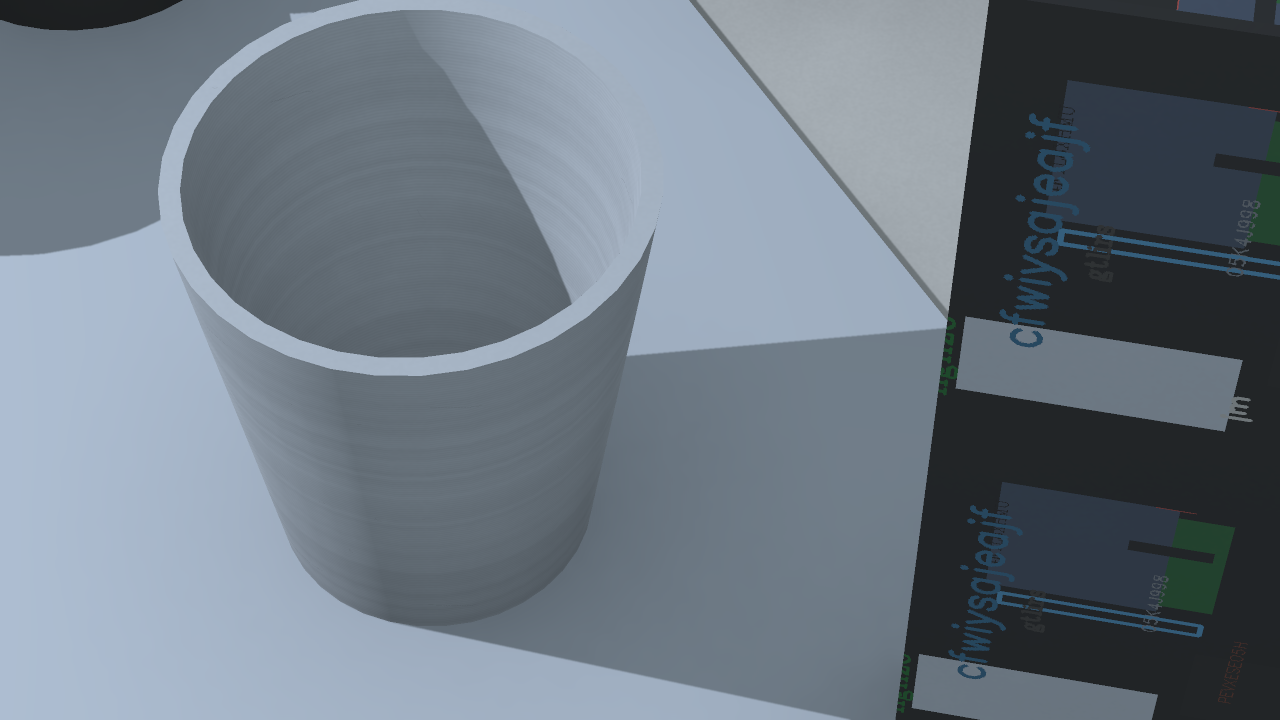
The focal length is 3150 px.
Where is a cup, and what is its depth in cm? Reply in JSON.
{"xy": [419, 249], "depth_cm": 48.3}
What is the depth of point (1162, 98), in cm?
32.0
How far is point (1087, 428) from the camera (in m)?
0.365
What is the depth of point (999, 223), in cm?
34.0
